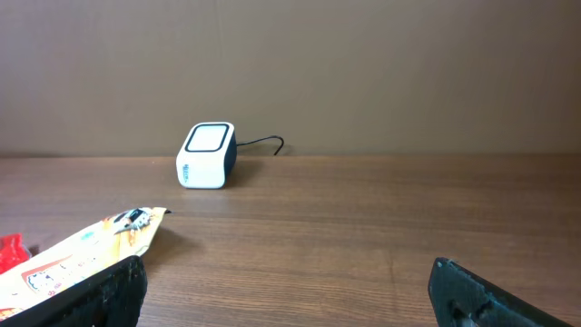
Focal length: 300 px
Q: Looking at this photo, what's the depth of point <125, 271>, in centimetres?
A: Roughly 8.4 centimetres from the viewpoint.
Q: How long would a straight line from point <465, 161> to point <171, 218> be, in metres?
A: ~0.537 metres
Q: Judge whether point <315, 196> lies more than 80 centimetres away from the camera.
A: Nope
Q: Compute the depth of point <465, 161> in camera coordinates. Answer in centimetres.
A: 56.0 centimetres, roughly.
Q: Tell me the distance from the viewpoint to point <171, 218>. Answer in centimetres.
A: The depth is 45.1 centimetres.
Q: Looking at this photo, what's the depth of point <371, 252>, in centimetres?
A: 35.7 centimetres or so.
